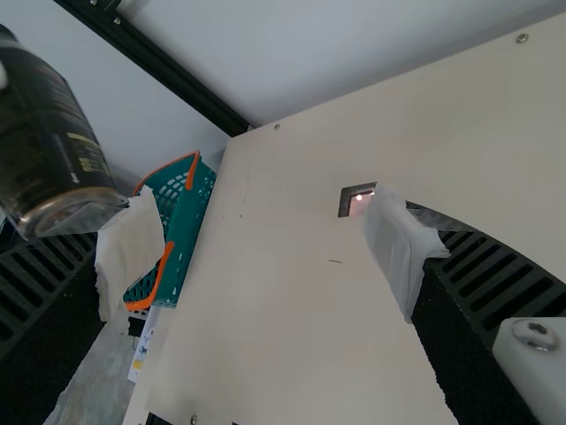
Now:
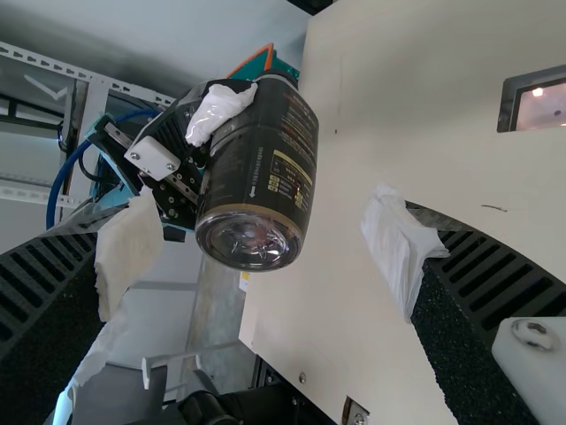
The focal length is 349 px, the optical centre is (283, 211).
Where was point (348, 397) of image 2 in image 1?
[233, 423]
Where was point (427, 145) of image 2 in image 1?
[300, 225]
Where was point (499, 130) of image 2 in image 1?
[339, 216]
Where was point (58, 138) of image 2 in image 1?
out of view
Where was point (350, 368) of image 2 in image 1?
[237, 398]
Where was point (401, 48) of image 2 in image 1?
[289, 165]
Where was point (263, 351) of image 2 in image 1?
[157, 409]
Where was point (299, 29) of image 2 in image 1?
[220, 145]
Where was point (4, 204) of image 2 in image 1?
out of view
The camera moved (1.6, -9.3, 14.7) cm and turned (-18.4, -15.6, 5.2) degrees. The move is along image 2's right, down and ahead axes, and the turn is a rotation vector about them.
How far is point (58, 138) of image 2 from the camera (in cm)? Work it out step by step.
In image 1: out of view, so can't triangulate
Depth by eye ≈ 110.3 cm
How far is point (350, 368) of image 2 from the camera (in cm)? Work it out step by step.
In image 1: (237, 398)
Lens distortion: small
With the camera's turn undone = (237, 398) rotated by (18.4, 15.6, -5.2) degrees = (344, 270)
Shift in y = 270 - 368 = -98 px
Pixels from centre = 270 - 211 = 59 px
Depth = (focal length · move down - pixels from centre · move ahead) / shift = (349 · (-9.3) - 59 · 14.7) / (-98) = (-3245.7 - 867.3) / (-98) = -4113 / (-98) = 42.0 cm
